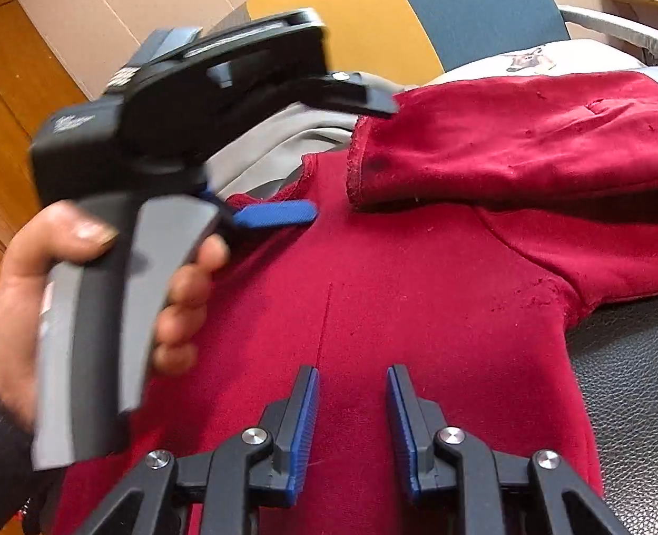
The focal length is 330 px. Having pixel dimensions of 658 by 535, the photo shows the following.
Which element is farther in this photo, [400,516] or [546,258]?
[546,258]

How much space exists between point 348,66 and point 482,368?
822 mm

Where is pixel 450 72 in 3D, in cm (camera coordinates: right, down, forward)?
(25.2, -42.7, 58.1)

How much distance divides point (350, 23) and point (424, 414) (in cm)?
86.1

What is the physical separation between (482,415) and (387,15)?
84.9 cm

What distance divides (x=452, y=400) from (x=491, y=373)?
1.9 cm

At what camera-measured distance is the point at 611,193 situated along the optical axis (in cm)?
11.4

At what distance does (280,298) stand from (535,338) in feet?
0.470

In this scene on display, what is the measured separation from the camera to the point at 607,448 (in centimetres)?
6.9

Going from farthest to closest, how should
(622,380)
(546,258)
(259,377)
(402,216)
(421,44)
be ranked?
(421,44), (402,216), (259,377), (546,258), (622,380)

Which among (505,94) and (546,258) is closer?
(546,258)

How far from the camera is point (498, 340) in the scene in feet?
0.387

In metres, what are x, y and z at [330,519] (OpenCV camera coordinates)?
(-0.002, 0.095, 0.097)

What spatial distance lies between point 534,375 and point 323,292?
119 mm

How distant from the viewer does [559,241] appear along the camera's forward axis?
13.1cm

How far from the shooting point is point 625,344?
0.087 metres

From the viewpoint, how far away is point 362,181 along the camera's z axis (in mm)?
213

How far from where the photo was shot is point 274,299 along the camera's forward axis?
20.0 centimetres

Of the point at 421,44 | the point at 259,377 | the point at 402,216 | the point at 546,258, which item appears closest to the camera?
the point at 546,258

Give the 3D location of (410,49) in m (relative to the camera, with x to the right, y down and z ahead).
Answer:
(0.187, -0.540, 0.656)

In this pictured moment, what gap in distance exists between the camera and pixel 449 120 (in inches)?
7.41

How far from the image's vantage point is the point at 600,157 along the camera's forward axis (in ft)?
0.383

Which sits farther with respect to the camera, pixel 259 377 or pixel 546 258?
pixel 259 377
